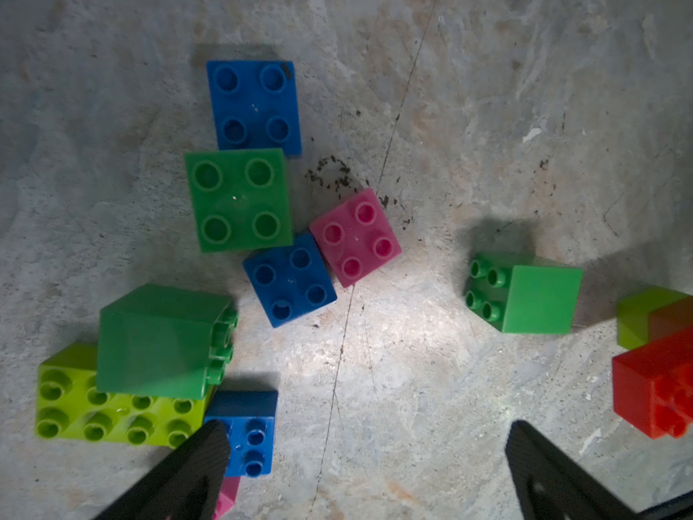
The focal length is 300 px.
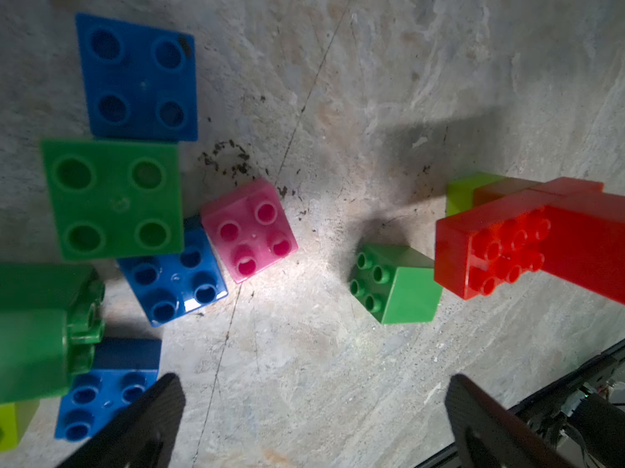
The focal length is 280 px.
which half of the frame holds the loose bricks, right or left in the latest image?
left
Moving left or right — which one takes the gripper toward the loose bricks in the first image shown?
left
